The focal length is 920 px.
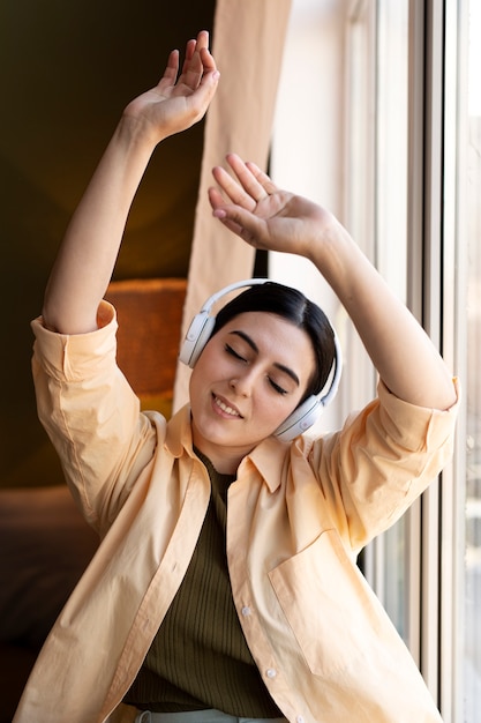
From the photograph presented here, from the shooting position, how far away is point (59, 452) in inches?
55.1

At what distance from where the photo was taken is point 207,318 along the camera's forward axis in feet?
4.63

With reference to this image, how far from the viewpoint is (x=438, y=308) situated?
5.56 feet

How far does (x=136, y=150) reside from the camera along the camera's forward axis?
127 centimetres

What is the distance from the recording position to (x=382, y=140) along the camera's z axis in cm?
245

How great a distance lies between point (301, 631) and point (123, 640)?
25 centimetres

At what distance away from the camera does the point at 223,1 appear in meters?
2.21

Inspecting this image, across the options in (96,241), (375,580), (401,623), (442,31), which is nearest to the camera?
(96,241)

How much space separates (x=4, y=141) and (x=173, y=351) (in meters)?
0.72

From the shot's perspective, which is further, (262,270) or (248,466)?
(262,270)

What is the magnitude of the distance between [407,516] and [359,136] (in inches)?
50.7

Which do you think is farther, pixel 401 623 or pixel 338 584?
pixel 401 623

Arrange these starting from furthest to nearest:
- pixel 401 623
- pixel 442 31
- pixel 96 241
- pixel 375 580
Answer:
pixel 375 580 > pixel 401 623 > pixel 442 31 > pixel 96 241

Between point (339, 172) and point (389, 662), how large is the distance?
1.77 m

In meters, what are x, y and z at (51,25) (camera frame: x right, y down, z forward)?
(-0.50, -0.89, 2.46)

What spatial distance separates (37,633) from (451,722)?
44.9 inches

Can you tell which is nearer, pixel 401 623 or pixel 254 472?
pixel 254 472

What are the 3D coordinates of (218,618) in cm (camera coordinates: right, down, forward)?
(-3, 37, 132)

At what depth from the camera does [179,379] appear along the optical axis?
229 cm

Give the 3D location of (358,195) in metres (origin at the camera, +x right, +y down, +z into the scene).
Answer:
(0.35, -0.49, 2.71)

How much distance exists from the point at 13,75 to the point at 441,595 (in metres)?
1.70

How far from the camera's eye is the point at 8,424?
2.47m

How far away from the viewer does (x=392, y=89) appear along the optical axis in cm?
232
